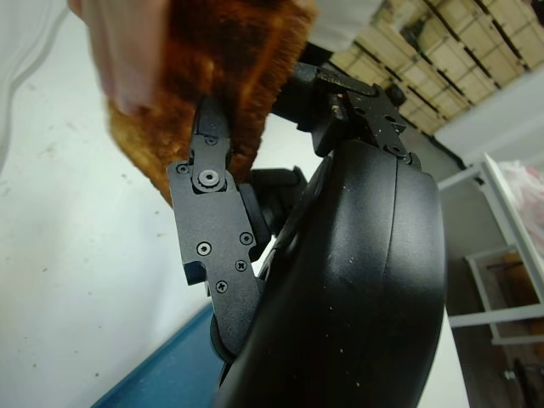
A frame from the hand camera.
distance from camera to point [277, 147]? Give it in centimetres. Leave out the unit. 41.7
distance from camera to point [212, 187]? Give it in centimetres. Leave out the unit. 7.8
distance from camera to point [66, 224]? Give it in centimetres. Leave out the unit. 19.9
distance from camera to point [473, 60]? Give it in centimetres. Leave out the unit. 274.7
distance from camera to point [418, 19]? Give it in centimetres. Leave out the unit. 254.8
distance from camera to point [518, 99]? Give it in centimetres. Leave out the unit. 288.8
